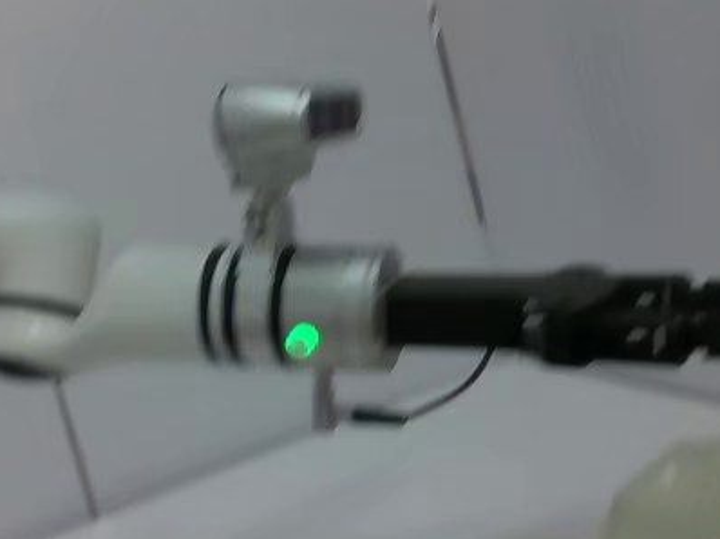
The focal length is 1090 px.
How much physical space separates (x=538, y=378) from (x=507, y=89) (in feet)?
0.815

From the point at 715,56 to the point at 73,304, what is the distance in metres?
0.416

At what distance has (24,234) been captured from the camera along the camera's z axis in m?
0.565

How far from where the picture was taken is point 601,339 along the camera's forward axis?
1.607ft

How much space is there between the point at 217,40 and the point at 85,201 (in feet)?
0.564

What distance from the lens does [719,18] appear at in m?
0.677

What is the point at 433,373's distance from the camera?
1003mm

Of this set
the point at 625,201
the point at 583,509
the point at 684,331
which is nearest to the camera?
the point at 684,331

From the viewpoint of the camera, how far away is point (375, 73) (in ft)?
3.137

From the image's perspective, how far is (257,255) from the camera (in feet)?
1.781

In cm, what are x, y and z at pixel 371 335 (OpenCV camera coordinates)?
(0.6, 3.2, 52.4)

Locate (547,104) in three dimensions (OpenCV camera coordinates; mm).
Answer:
(146, -130, 862)

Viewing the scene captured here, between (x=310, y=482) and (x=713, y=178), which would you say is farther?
(x=310, y=482)

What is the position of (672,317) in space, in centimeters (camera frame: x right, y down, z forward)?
(13.6, 2.1, 48.5)

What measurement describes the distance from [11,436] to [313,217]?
306 millimetres

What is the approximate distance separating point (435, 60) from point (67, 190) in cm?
34.3

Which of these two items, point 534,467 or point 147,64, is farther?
point 147,64

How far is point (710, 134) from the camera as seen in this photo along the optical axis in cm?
71.4

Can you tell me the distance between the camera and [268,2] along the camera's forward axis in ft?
2.999

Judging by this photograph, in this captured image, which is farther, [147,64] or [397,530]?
[147,64]

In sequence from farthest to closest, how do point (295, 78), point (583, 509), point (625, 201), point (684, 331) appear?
point (295, 78) > point (625, 201) > point (583, 509) > point (684, 331)

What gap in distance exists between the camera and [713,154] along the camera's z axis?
71.6 centimetres

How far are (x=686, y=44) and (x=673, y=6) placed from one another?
26 millimetres
